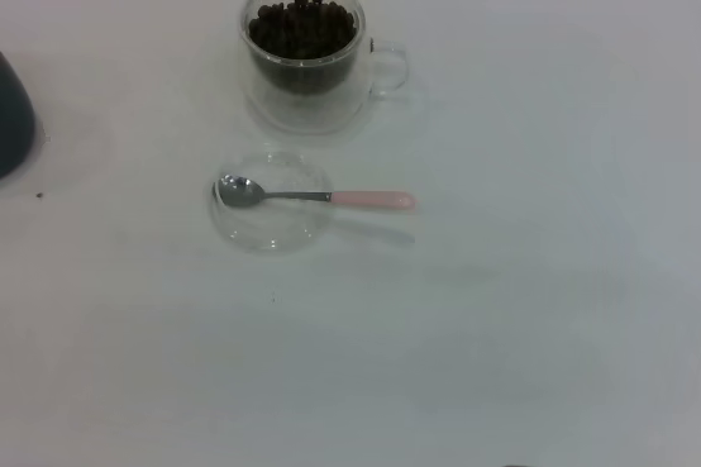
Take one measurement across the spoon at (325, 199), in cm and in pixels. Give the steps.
True span ≈ 13.7 cm
Opposite edges: (217, 189), (409, 208)
Span in pixels = sqrt((409 - 217)^2 + (208 - 189)^2) = 193 px
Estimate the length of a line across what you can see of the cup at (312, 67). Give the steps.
True span ≈ 13.2 cm
Opposite edges: (239, 67), (408, 67)
Span in pixels = 408 - 239 = 169 px
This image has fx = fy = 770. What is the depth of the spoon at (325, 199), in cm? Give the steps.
Depth = focal length * true span / span in pixels = 770 * 13.7 / 193 = 54.7 cm
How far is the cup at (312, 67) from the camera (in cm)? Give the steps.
Depth = focal length * true span / span in pixels = 770 * 13.2 / 169 = 60.1 cm
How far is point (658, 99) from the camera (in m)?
0.622
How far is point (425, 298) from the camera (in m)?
0.522
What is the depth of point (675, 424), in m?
0.493
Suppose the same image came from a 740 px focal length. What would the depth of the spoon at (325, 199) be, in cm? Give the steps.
Depth = focal length * true span / span in pixels = 740 * 13.7 / 193 = 52.5 cm
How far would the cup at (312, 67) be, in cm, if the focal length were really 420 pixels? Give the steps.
Depth = focal length * true span / span in pixels = 420 * 13.2 / 169 = 32.8 cm
